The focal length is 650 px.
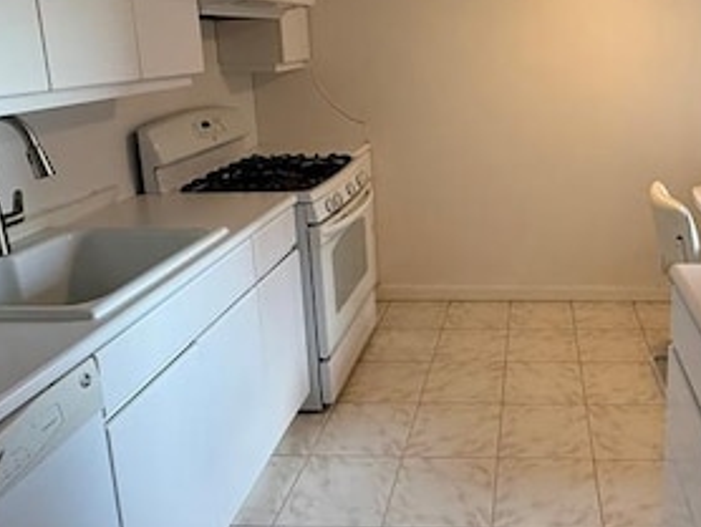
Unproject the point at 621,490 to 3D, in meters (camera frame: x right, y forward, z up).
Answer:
(0.95, 2.24, -0.79)

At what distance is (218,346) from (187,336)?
7.4 inches

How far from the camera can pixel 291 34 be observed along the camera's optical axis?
3311 millimetres

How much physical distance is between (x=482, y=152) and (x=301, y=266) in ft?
4.53

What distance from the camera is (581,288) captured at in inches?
146

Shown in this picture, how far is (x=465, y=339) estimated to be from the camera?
3454 mm

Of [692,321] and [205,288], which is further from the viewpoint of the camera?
[205,288]

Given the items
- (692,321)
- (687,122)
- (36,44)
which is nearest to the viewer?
(692,321)

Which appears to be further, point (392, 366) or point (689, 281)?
point (392, 366)

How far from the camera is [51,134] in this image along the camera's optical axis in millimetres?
2382

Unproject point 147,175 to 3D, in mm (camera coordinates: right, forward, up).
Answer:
(-744, 2792, 369)

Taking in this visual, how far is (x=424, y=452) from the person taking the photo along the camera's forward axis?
262cm

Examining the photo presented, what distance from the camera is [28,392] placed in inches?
54.5

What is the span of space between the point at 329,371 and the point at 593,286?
1.68 meters

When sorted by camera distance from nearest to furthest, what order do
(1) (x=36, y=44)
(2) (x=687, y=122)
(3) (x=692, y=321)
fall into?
(3) (x=692, y=321), (1) (x=36, y=44), (2) (x=687, y=122)

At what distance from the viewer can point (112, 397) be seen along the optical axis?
1.65m

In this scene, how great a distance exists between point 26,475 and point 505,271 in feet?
9.30

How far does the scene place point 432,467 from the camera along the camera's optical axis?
8.30 feet

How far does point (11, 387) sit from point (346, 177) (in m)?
1.87

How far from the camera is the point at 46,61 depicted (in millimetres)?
1848

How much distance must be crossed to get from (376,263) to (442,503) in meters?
1.77

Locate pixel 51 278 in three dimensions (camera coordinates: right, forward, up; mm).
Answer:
(-833, 2235, -17)

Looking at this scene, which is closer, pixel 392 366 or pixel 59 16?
pixel 59 16
